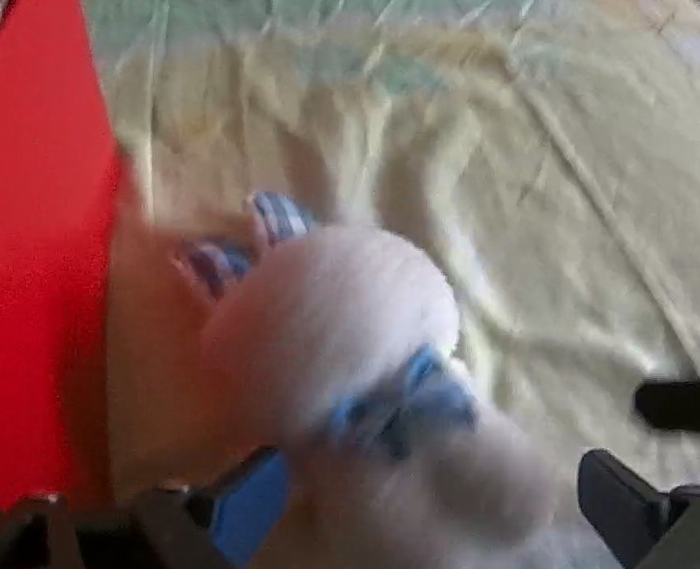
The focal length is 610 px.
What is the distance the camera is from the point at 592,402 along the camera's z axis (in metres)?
0.209

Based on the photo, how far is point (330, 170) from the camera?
272 mm

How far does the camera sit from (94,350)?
20.5 centimetres

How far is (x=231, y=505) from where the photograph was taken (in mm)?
108

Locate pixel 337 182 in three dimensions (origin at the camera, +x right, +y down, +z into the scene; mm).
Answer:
(-6, -45, 267)

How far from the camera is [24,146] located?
152mm

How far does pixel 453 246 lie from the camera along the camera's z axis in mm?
247

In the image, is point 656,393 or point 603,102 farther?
point 603,102

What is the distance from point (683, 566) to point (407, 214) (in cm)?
20.3

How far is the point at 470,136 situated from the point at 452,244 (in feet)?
0.234

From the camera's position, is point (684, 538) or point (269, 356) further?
point (269, 356)

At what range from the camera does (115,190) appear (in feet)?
0.870

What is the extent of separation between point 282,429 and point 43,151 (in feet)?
0.370

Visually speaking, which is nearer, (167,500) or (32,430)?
(167,500)

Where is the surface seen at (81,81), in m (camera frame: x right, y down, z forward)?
(-0.107, -0.079, 0.213)

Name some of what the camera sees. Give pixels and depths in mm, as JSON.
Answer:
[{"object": "blue bow", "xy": [413, 397], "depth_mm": 151}, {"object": "red box", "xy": [6, 259], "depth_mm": 138}, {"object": "bed sheet", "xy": [625, 194], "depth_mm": 271}, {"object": "white plush bunny", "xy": [340, 324], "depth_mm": 149}]

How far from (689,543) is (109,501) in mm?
175

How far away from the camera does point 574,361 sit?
0.720 ft
